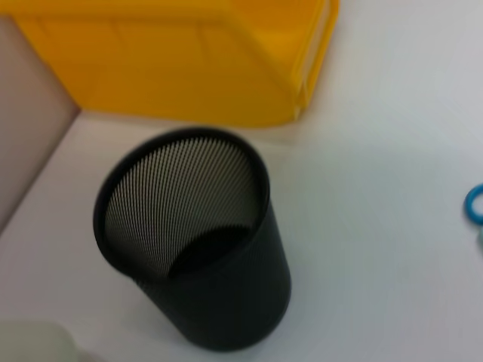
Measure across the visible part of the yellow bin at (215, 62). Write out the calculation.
Real span ≈ 21.2 cm
Edge pixels: (47, 63), (321, 63)
Apparent span = 321 − 47 = 274 px
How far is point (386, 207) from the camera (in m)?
0.301
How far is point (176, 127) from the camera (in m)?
0.384
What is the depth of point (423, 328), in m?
0.255
